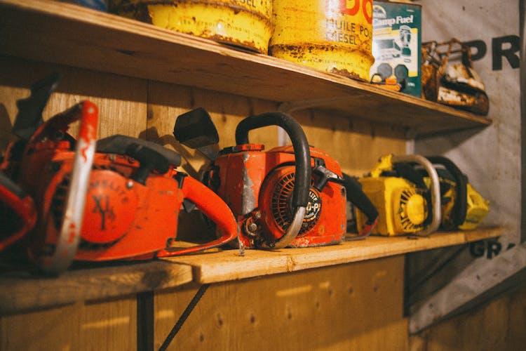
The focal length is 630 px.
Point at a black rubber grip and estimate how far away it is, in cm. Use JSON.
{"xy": [296, 145], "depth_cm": 103.3}
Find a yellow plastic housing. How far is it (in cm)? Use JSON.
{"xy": [393, 206], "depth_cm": 139.8}
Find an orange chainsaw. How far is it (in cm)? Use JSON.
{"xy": [276, 184], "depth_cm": 108.0}
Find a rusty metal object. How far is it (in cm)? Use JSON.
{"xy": [452, 77], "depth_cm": 157.0}
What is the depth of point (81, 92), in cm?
112.3
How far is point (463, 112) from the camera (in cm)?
156.5
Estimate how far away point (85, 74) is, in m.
1.129
